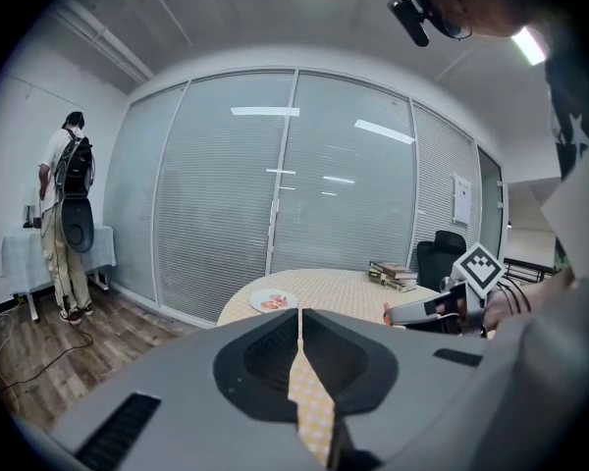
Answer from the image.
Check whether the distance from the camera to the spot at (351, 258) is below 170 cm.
Yes.
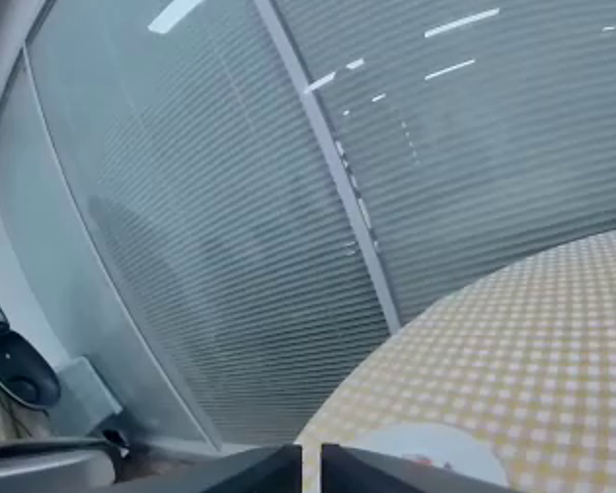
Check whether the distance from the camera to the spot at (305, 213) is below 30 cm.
No.
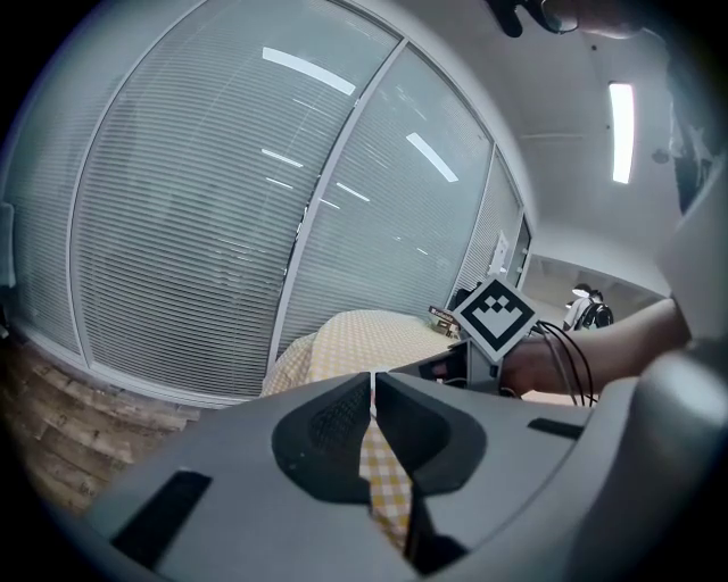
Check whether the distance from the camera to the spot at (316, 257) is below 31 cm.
No.
